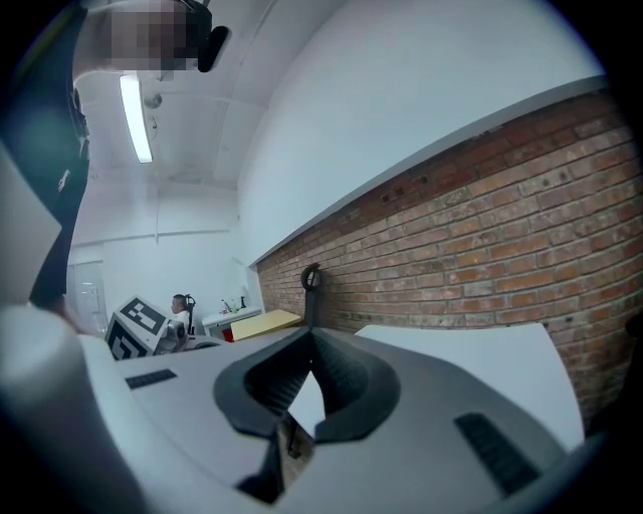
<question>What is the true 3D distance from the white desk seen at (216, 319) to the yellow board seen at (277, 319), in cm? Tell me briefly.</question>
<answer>Roughly 84.4 cm in a straight line.</answer>
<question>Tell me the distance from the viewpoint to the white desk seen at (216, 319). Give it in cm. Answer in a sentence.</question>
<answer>That's 147.4 cm.</answer>
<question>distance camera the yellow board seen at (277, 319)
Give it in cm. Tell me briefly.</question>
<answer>Close to 129.2 cm.</answer>
